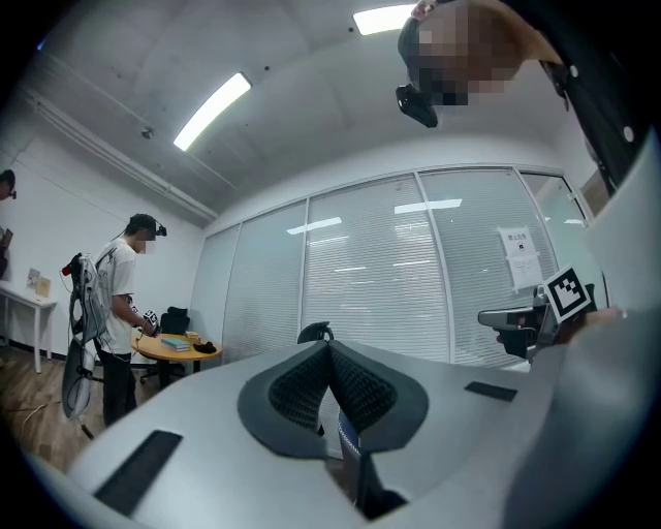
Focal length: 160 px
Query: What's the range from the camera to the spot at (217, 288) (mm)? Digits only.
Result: 1785
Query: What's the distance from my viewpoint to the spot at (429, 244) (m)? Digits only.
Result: 1.012
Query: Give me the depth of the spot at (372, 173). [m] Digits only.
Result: 1.365
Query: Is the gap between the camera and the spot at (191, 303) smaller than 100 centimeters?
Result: no
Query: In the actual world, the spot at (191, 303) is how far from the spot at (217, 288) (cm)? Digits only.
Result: 86.3
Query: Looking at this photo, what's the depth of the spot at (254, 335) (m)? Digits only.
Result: 1.351
